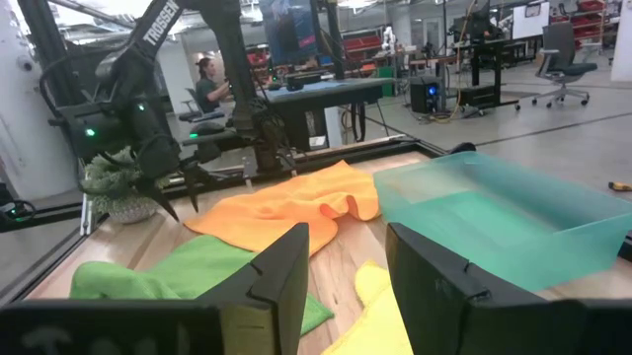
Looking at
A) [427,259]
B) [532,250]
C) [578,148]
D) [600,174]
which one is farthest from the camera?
[578,148]

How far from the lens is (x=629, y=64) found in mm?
3872

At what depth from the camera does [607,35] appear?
164.23 inches

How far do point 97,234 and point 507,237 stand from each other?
687mm

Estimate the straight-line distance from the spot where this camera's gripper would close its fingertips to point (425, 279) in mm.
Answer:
37

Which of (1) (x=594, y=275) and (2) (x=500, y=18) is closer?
(1) (x=594, y=275)

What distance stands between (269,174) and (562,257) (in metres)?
0.566

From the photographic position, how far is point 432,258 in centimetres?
7.6

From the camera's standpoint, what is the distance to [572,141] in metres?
2.863

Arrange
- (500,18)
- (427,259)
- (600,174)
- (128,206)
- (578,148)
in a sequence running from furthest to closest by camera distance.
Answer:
(500,18) > (578,148) > (600,174) > (128,206) > (427,259)

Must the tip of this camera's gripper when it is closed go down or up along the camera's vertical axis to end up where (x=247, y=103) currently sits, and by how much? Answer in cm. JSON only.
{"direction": "up", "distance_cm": 17.6}

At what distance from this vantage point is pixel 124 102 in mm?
469

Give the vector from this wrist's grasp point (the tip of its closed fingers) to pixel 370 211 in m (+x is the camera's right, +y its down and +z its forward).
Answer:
(0.077, 0.033, 0.397)

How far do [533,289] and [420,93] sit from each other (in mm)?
4315

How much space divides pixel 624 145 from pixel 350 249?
3308mm

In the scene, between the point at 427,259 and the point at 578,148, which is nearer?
the point at 427,259

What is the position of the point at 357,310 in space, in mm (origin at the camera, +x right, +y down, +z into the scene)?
(43, 134, 325)

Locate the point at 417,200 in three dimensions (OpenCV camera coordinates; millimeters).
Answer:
(171, 37, 535)

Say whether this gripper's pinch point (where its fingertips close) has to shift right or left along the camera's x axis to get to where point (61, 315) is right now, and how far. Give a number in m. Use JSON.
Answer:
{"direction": "left", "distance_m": 0.038}

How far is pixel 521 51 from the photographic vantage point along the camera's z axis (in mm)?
4519

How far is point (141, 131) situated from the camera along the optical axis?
48.3 centimetres

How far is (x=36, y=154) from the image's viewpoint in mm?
2485

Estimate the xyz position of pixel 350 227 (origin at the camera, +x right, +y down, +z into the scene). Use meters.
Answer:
(0.053, 0.074, 0.489)

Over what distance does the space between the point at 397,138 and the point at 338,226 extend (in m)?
0.508

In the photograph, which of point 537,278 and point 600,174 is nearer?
point 537,278

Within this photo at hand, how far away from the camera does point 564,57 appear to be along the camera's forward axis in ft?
12.070

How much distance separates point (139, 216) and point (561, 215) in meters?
0.692
